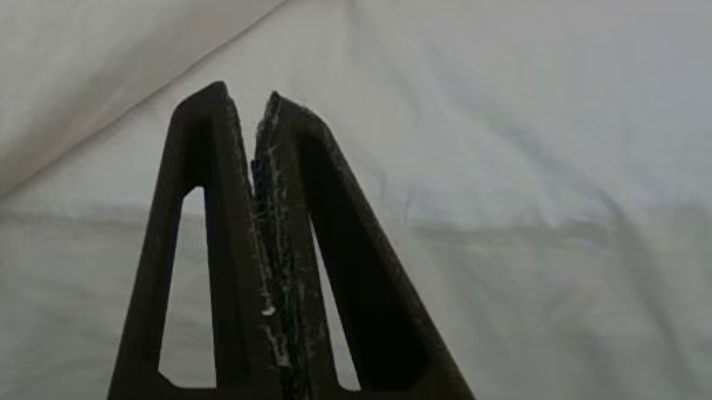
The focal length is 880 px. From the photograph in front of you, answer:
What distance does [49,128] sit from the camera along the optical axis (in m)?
0.319

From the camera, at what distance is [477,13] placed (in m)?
0.425

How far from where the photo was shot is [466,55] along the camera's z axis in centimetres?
40.3

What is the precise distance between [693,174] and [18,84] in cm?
26.7

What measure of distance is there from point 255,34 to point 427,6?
8.7 cm

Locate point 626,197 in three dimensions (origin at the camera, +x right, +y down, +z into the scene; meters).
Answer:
(0.103, -0.001, 0.374)

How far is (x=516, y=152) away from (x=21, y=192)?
20.0 centimetres

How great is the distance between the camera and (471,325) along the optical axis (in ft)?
1.250

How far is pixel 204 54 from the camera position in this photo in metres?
0.366

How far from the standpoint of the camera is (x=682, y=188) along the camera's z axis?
379 mm

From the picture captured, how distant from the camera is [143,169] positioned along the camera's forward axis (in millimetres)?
347

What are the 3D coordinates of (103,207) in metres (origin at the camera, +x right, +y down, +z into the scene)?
(-0.101, 0.003, 0.341)

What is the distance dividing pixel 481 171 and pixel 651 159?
0.224 feet

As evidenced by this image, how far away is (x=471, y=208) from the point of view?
0.365 metres

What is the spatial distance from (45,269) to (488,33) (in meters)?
0.221

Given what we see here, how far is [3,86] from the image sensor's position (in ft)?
1.003

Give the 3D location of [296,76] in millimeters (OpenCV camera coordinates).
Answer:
(-27, -54, 383)
